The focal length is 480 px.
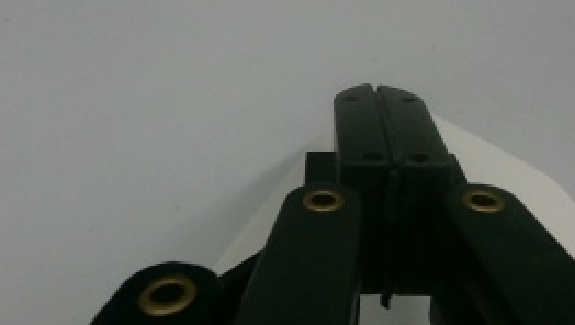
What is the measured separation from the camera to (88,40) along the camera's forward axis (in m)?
0.179

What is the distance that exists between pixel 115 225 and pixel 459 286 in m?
0.102

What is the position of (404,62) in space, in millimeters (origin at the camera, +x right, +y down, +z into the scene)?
(45, -38, 178)

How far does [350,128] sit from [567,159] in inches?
4.16

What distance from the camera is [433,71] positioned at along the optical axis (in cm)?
17.5

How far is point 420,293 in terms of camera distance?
0.083 metres

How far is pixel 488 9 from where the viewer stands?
0.645 feet

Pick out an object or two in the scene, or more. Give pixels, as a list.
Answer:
- strip [538, 205]

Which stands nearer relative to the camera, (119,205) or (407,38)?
(119,205)

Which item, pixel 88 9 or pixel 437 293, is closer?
pixel 437 293

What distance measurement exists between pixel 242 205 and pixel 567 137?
0.380ft

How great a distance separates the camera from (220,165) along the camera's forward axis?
0.150 meters

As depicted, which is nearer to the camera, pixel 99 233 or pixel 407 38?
pixel 99 233

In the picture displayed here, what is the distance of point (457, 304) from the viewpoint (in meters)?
0.068

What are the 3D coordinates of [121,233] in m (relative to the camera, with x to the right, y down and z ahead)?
(-0.045, 0.020, 0.137)

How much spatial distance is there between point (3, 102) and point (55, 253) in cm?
6.0

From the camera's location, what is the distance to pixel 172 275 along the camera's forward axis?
2.62 inches

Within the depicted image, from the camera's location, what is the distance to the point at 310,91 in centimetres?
16.9
